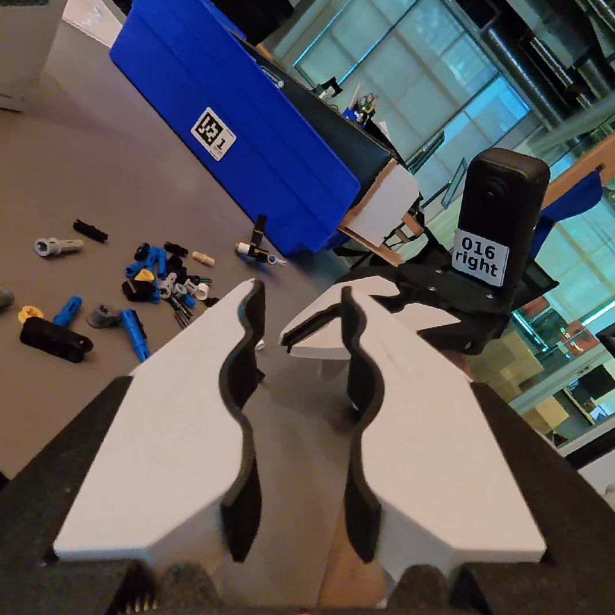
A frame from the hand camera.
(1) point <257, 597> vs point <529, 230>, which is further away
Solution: point <529, 230>
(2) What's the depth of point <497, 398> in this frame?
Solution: It's 0.089 metres away.
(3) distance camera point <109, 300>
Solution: I'd say 0.211 metres.
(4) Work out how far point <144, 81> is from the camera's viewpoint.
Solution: 0.461 metres.
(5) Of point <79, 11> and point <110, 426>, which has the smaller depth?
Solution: Point <110, 426>, by the look of it.
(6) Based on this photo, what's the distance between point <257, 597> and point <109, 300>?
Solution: That's roughly 0.139 metres.
